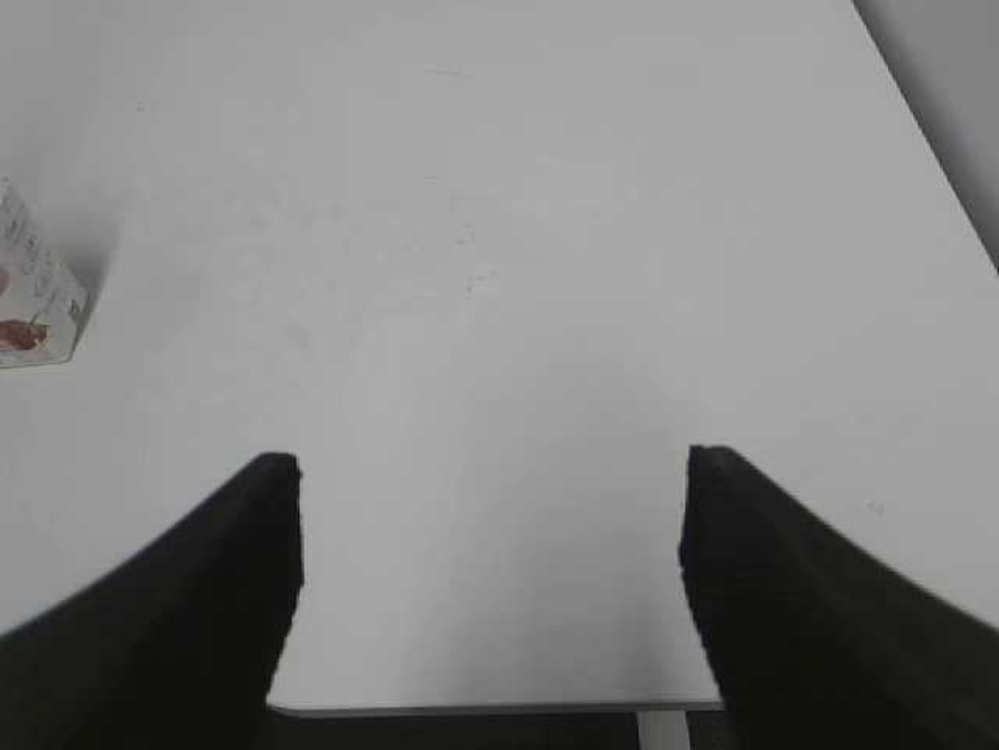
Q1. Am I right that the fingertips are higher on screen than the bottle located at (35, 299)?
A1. no

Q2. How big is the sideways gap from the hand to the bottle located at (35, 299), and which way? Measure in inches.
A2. 9 in to the left

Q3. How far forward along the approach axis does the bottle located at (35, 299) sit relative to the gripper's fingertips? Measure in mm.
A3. 265 mm

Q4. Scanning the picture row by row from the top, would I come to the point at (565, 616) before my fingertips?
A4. no

